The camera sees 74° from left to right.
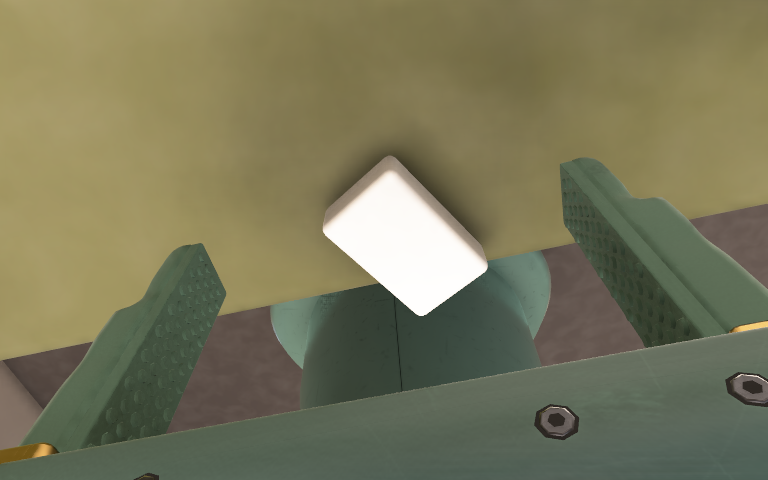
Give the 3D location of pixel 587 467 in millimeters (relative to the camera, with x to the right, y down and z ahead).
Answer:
(21, 23, 51)

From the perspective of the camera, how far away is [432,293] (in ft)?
0.632

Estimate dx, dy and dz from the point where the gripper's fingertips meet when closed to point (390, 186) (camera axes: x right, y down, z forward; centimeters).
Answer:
(0.3, -1.6, 1.8)

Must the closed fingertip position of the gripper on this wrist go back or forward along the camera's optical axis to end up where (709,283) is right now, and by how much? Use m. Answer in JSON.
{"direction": "back", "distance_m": 0.066}

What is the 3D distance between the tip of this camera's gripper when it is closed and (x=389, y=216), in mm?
24

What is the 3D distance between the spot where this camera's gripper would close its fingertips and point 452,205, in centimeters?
5.1

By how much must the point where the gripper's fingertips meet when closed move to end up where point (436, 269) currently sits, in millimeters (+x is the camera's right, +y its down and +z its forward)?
(20, 13, 35)

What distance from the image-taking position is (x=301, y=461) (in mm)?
60

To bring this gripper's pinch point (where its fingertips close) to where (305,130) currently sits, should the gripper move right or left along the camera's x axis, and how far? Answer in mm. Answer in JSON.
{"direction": "left", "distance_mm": 27}

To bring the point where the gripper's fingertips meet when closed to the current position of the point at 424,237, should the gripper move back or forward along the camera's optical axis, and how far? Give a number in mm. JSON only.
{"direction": "forward", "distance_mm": 28}

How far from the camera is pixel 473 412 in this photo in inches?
2.38

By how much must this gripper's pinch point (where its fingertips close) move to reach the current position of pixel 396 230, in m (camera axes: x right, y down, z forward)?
(0.005, -0.001, 0.026)

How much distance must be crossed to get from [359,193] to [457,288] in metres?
0.053

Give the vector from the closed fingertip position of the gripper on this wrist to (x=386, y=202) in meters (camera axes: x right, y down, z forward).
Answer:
(0.002, -0.010, 0.021)

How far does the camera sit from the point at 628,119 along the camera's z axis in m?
0.178

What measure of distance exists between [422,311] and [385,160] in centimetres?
6.0

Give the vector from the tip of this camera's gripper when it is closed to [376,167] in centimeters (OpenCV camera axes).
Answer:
(-0.2, -2.3, 2.8)

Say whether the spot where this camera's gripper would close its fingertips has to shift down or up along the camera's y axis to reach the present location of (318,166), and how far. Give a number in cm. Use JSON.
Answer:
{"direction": "up", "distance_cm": 2.5}

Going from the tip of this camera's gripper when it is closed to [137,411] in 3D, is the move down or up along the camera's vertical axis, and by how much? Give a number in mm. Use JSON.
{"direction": "down", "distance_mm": 39}

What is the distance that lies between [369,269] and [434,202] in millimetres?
34
